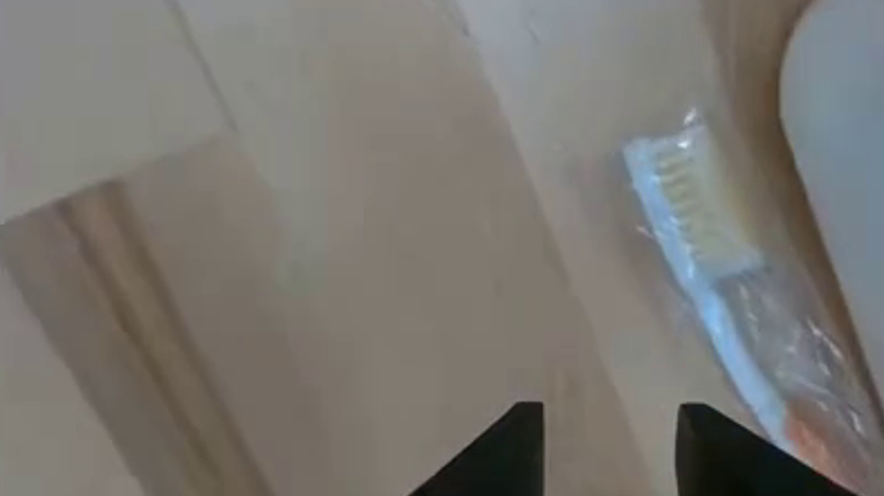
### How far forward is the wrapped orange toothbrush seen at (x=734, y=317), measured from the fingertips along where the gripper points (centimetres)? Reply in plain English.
The approach-axis offset between the TCP and the wrapped orange toothbrush seen at (x=734, y=317) is 4.8 centimetres.

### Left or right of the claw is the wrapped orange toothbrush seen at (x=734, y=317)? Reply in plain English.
To line up with the wrapped orange toothbrush seen at (x=734, y=317), the gripper must shift right.

